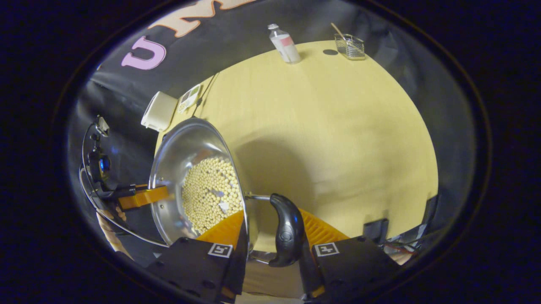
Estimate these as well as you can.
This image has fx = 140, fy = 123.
Give an estimate of the distance between the point at 175,148 and the table at 338,126. Reply in plain English.
Taking depth into account, the point at 175,148 and the table at 338,126 are 0.328 m apart.
Let me know the depth of the table at 338,126. Reply in plain English.
The photo places the table at 338,126 at a depth of 0.252 m.
How far would I have to move to get from the point at 308,61 to the point at 370,225 in a straight line? Reply in plain English.
A string stretched from the point at 308,61 to the point at 370,225 would measure 0.527 m.
Need depth of the point at 308,61 from the camera. Reply in plain English.
The camera depth at the point at 308,61 is 0.328 m.
Of the point at 175,148 and the point at 326,142, which one is farther from the camera? Reply in plain English.
Of the point at 326,142 and the point at 175,148, the one farther from the camera is the point at 326,142.
